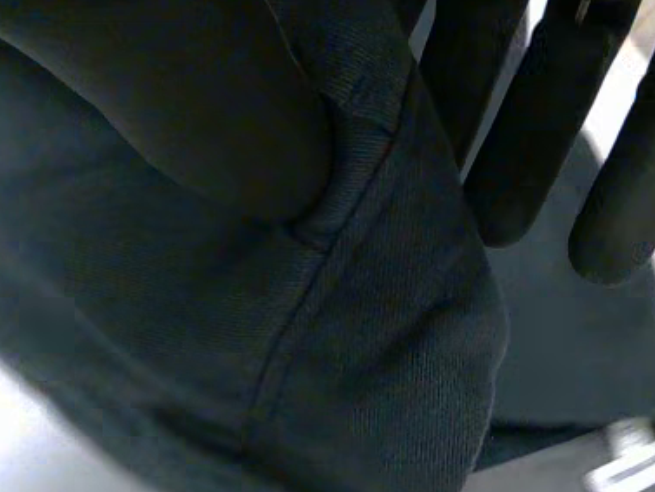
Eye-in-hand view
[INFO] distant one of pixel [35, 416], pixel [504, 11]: pixel [35, 416]
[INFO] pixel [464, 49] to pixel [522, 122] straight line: 1.9 centimetres
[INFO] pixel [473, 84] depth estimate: 14.0 centimetres
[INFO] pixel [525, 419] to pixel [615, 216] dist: 19.4 centimetres
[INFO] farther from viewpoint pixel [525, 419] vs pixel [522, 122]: pixel [525, 419]
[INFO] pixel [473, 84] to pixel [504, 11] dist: 1.5 centimetres
